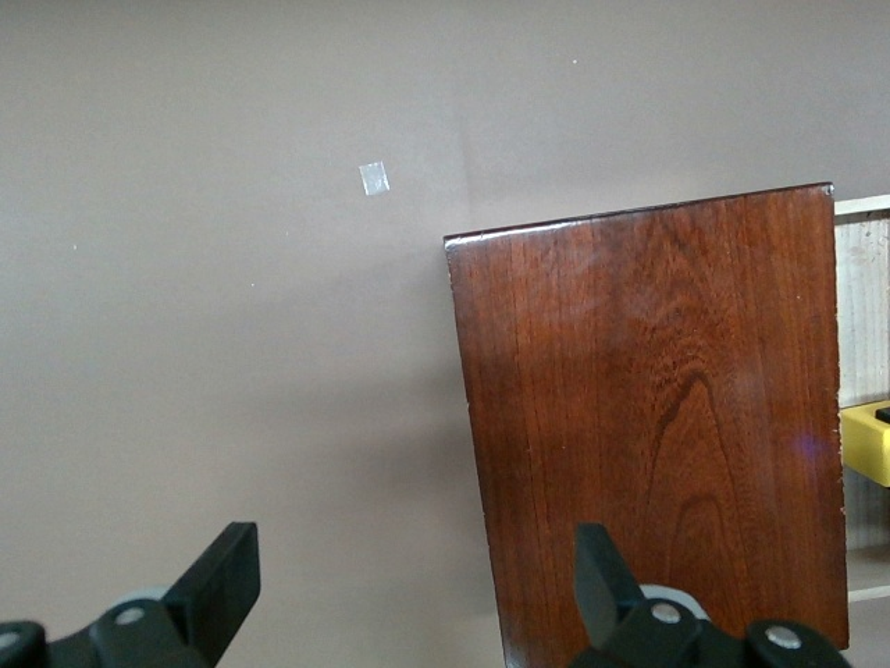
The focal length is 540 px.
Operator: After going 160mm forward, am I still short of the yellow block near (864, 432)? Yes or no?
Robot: yes
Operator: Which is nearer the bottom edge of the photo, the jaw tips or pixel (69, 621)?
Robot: Pixel (69, 621) is nearer the bottom of the photo than the jaw tips.
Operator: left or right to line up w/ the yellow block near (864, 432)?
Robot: Pretty sure it's right.
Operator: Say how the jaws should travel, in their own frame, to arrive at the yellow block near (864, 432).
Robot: Shift 344mm to the right, 35mm down and 265mm forward.
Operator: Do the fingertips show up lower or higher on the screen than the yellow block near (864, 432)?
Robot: The fingertips are lower in the image.
